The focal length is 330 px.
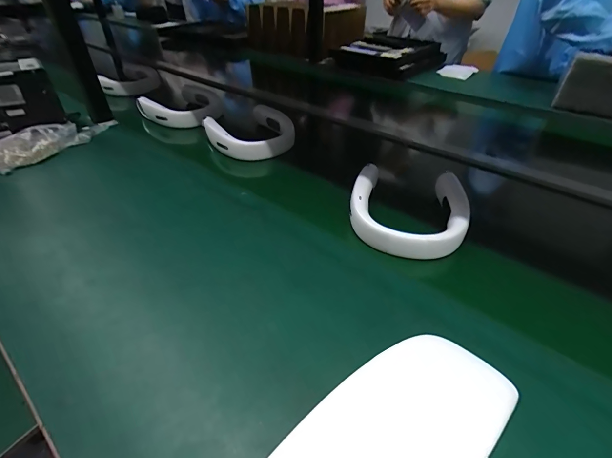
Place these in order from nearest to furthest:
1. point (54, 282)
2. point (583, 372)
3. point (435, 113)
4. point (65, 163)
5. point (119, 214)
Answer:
point (583, 372)
point (54, 282)
point (119, 214)
point (65, 163)
point (435, 113)

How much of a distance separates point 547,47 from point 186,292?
1518mm

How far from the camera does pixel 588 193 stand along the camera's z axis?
68.6 cm

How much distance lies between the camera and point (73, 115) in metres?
0.782

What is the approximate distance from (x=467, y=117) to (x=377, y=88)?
0.477m

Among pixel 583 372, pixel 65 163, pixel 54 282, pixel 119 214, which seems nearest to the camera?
pixel 583 372

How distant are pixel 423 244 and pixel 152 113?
72.3 cm

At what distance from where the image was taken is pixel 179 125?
0.863 m

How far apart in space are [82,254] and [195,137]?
1.553ft

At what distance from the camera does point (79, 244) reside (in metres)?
0.498

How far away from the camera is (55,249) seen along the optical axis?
1.615 ft

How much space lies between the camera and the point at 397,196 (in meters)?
2.160

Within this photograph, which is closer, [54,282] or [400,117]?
[54,282]

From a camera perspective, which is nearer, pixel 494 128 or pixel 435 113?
pixel 494 128

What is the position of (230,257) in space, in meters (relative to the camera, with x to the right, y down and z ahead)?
(-0.116, 0.043, 0.502)

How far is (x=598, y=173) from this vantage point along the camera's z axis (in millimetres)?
1021

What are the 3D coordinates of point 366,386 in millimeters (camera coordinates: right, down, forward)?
(21, 54, 111)

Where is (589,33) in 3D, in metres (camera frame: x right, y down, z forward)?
(0.871, -0.603, 1.001)

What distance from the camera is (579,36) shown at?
103.2 cm

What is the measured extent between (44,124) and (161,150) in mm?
224

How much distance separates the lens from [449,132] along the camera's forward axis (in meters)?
1.749

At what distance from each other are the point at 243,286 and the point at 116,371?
0.184 meters
